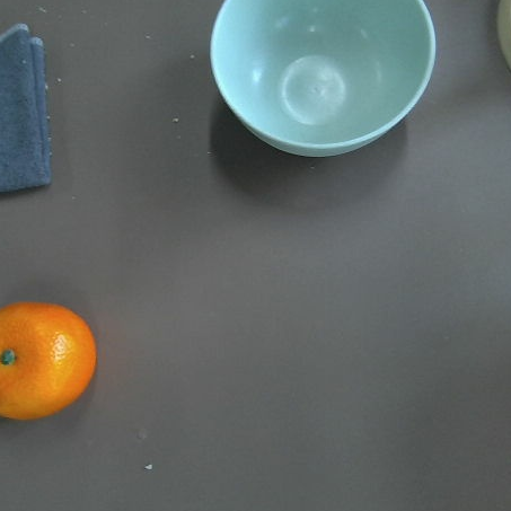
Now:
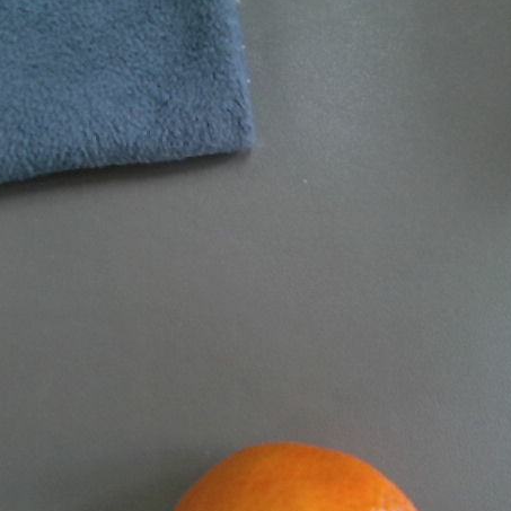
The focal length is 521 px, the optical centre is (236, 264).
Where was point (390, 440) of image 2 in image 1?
[99, 311]
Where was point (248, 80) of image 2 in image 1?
[49, 154]
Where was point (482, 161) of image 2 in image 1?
[152, 186]
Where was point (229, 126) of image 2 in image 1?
[34, 175]
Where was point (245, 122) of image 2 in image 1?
[40, 172]
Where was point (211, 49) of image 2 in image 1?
[27, 141]
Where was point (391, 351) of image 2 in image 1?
[103, 272]
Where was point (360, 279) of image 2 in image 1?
[93, 241]
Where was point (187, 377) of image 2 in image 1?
[14, 285]
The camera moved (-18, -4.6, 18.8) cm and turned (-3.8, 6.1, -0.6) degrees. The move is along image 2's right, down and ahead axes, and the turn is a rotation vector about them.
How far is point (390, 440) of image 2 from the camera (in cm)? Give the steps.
In image 1: (99, 311)
Lens distortion: small
Corrected for the turn = (99, 311) rotated by (3.8, -6.1, 0.6) degrees = (38, 276)
Shift in x = 38 - 390 = -352 px
Pixels from centre = 38 - 236 = -198 px
Depth = (focal length * move right - pixels from centre * move ahead) / shift = (521 * (-18) - (-198) * 18.8) / (-352) = (-9378 - (-3722.4)) / (-352) = -5655.6 / (-352) = 16.1 cm
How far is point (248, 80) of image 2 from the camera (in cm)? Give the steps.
In image 1: (49, 154)
Lens distortion: small
Corrected for the turn = (49, 154) rotated by (3.8, -6.1, 0.6) degrees = (-19, 109)
Shift in x = -19 - 248 = -267 px
Pixels from centre = -19 - 236 = -255 px
Depth = (focal length * move right - pixels from centre * move ahead) / shift = (521 * (-18) - (-255) * 18.8) / (-267) = (-9378 - (-4794)) / (-267) = -4584 / (-267) = 17.2 cm
